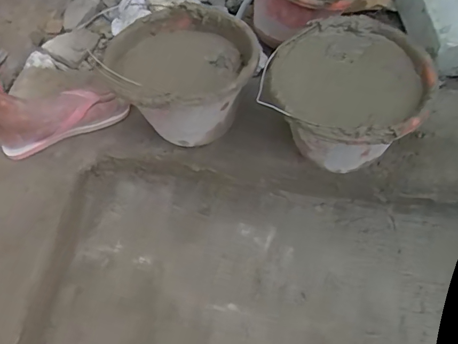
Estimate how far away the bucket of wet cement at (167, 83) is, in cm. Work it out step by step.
Edges: (126, 26), (231, 126)
Real span ≈ 25.1 cm
Span in pixels = √((231 - 126)² + (126 - 26)²) = 145 px
Focal length ≈ 430 px
Depth = focal length × real span / span in pixels = 430 × 25.1 / 145 = 74.4 cm
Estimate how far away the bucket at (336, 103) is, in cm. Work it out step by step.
Edges: (301, 154), (422, 48)
Real span ≈ 25.7 cm
Span in pixels = √((422 - 301)² + (154 - 48)²) = 161 px
Depth = focal length × real span / span in pixels = 430 × 25.7 / 161 = 68.6 cm
